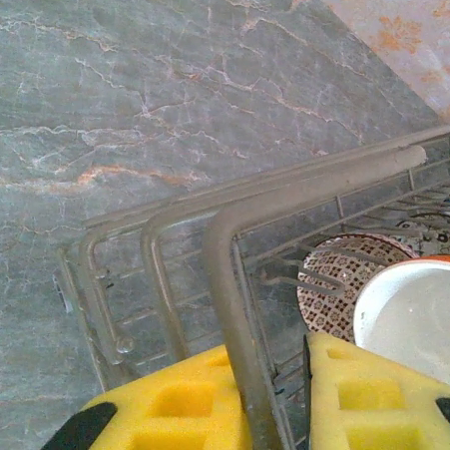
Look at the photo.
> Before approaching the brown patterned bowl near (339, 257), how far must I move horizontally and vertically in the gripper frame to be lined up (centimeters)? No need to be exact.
Go 5 centimeters to the right and 11 centimeters down.
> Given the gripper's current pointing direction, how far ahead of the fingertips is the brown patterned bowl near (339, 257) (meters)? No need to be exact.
Something like 0.21 meters.
